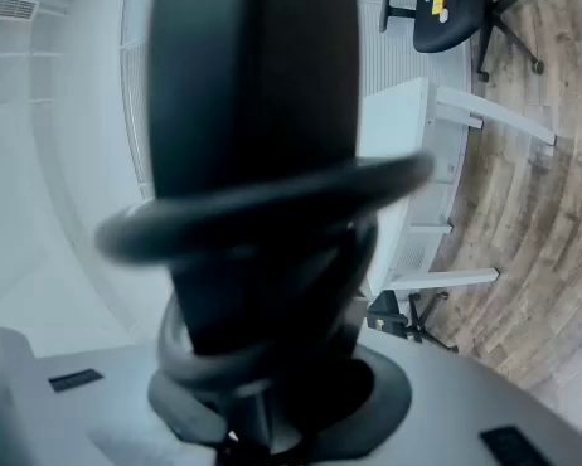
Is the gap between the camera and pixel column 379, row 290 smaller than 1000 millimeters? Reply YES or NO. YES
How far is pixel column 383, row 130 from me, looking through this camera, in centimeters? Looking through the camera, pixel column 383, row 130 is about 63.9 centimeters away.
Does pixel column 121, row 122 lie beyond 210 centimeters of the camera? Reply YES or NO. NO
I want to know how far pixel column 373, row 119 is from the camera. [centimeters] The camera is separated from pixel column 373, row 119 by 73.4 centimeters.
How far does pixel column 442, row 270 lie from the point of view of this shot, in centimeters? In this image, the depth of pixel column 442, row 270 is roughly 119.2 centimeters.
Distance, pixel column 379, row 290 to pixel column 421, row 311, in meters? The vector from pixel column 379, row 290 to pixel column 421, row 311 has a length of 1.091 meters.
